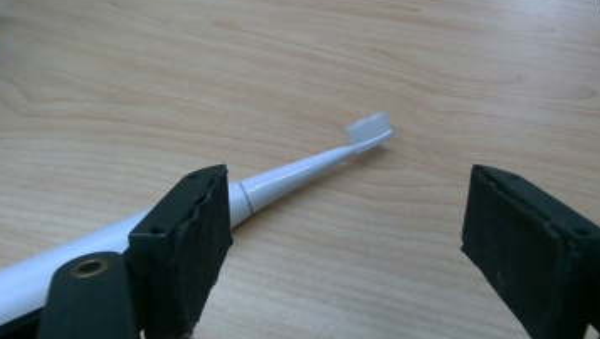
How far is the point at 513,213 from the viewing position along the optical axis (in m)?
0.08

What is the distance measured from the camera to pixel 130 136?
0.679 ft

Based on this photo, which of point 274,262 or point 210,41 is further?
point 210,41

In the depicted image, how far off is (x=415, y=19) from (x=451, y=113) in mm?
97

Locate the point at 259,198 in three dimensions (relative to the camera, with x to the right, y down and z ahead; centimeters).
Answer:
(-1.8, 1.3, 16.5)

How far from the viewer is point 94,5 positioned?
28.6cm

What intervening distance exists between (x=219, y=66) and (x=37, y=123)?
110 millimetres

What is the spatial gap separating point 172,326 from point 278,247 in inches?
3.82

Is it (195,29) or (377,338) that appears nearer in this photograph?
(377,338)

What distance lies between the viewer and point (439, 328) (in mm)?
143

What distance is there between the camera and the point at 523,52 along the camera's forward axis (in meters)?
0.24

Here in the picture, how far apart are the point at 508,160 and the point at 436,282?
8.4cm

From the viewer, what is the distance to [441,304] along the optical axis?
14.8 cm

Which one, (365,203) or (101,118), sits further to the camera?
(101,118)

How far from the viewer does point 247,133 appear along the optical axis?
205mm

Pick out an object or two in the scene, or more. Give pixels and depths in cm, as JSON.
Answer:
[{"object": "toothbrush", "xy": [288, 178], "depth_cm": 17.2}]

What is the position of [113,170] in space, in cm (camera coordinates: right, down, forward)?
(-9.7, 0.0, 19.4)

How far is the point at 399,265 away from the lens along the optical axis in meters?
0.16
